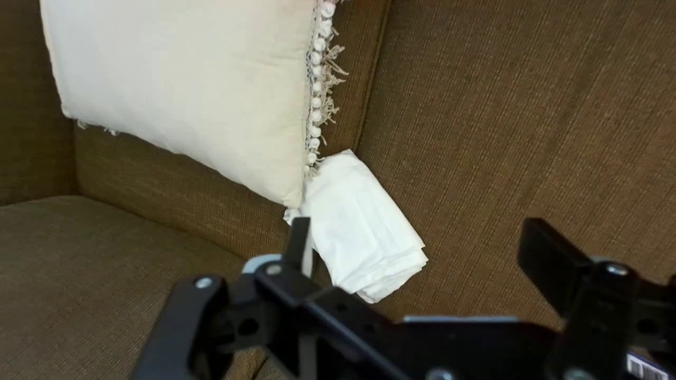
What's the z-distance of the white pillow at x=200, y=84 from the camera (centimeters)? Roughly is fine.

46cm

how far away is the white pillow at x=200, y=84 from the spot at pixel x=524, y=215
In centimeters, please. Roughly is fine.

42cm

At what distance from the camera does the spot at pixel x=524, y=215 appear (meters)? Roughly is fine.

0.47m

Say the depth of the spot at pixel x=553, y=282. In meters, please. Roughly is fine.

0.14m

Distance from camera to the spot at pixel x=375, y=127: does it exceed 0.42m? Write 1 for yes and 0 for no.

1

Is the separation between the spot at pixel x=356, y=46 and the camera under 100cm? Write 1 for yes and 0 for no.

1

